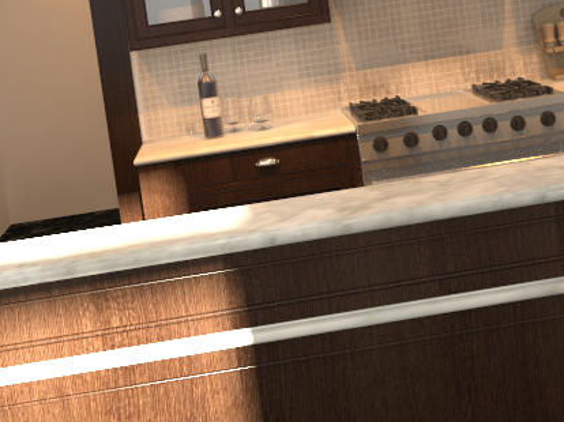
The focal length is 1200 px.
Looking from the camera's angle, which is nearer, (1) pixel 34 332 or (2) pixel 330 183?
(1) pixel 34 332

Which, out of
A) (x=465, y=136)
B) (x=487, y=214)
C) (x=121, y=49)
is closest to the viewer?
(x=487, y=214)

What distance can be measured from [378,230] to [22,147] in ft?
23.4

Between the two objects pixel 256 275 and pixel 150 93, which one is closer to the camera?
pixel 256 275

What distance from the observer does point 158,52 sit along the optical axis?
5598 mm

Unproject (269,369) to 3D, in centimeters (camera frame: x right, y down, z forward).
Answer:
(-2, 30, 246)

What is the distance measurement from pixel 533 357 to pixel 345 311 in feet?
1.29

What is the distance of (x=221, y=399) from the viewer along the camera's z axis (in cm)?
247

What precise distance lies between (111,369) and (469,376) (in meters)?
0.71

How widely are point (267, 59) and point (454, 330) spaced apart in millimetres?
3337

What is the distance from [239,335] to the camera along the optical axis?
2421 millimetres

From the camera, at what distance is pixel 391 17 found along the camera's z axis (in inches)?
221

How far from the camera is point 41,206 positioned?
9269mm

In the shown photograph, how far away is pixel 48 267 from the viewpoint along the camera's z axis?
7.82 feet

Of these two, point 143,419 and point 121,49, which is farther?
point 121,49

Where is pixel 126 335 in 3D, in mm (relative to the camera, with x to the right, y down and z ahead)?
(-302, 235, 2425)

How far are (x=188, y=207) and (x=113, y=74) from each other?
867 millimetres

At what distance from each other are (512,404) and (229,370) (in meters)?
0.57

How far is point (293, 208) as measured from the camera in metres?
2.57

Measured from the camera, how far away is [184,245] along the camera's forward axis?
2390mm

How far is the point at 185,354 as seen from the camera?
2423 mm

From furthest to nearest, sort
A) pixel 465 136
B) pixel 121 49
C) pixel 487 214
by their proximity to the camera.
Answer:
pixel 121 49, pixel 465 136, pixel 487 214

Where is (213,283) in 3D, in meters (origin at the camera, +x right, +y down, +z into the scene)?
(-0.13, 0.14, 2.42)
